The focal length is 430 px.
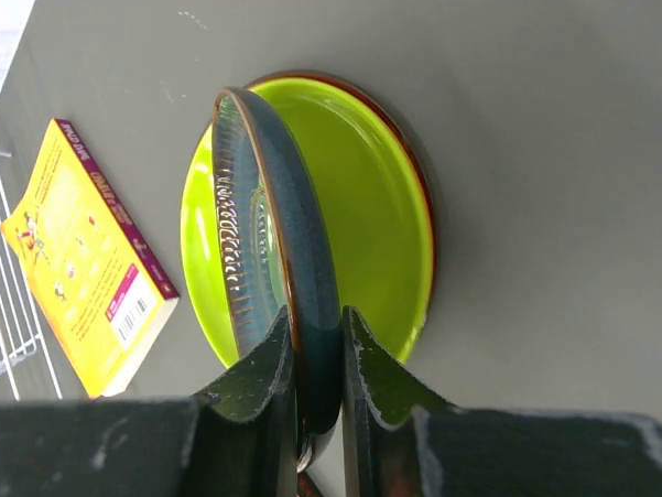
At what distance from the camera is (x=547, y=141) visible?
0.156m

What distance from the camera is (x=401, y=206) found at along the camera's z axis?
0.550 feet

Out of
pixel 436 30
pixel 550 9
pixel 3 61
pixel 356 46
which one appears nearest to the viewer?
pixel 550 9

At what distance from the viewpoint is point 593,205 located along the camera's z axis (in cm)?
14.9

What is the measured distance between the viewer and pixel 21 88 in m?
0.408

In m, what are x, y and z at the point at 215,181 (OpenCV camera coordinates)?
(-0.057, -0.033, 0.213)

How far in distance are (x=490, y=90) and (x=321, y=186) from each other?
0.256ft

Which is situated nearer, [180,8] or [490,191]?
[490,191]

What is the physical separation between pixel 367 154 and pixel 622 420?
0.150m

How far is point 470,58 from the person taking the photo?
6.63 inches

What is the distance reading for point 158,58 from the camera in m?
0.282

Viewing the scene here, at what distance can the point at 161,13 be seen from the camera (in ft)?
0.904

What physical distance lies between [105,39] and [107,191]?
0.110 meters

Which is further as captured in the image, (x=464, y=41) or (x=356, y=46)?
(x=356, y=46)

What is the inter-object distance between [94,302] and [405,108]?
0.285 m

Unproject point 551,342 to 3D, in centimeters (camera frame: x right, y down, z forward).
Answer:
(8.4, 3.6, 16.2)

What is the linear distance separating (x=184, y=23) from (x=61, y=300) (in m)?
0.251

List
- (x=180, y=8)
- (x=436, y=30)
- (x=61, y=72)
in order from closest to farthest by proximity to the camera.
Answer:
(x=436, y=30)
(x=180, y=8)
(x=61, y=72)

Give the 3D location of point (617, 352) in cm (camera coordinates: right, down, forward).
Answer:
(10.1, 3.7, 14.9)

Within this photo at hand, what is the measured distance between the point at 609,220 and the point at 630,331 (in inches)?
1.53

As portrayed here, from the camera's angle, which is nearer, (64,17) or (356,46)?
(356,46)

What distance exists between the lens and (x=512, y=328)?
170 millimetres

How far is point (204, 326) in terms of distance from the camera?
9.35 inches
